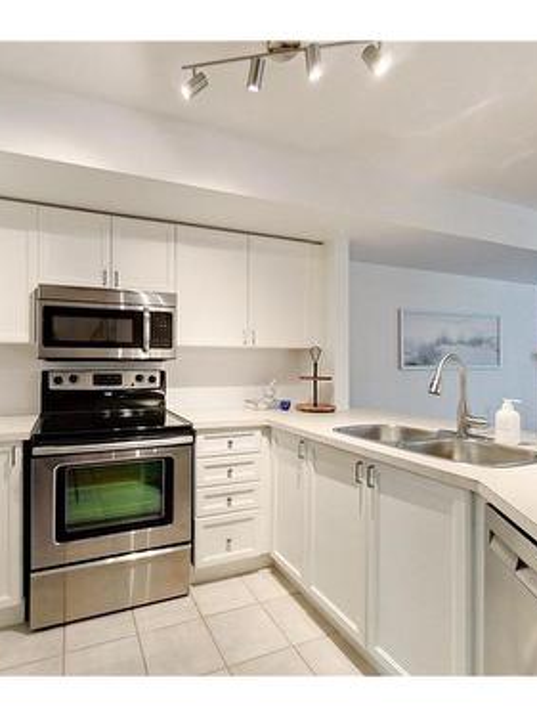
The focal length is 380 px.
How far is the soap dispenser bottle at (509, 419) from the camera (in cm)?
153.1
